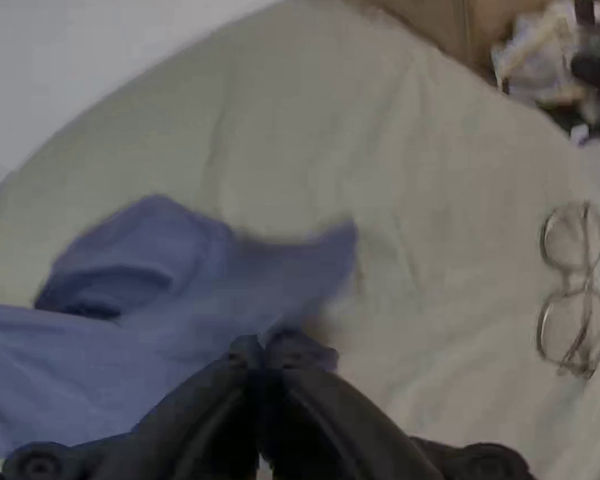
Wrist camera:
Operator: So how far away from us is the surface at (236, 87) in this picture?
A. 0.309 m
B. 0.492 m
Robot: B. 0.492 m
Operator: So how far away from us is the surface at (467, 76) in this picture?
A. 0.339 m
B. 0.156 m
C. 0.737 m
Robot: A. 0.339 m
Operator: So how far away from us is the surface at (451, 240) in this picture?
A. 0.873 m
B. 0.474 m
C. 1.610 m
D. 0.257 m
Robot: D. 0.257 m
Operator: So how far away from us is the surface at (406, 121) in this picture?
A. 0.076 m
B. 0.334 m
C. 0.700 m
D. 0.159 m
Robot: B. 0.334 m
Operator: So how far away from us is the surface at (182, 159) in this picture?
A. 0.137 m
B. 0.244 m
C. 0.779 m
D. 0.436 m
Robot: D. 0.436 m
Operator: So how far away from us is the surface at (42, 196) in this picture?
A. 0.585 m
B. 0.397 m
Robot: A. 0.585 m
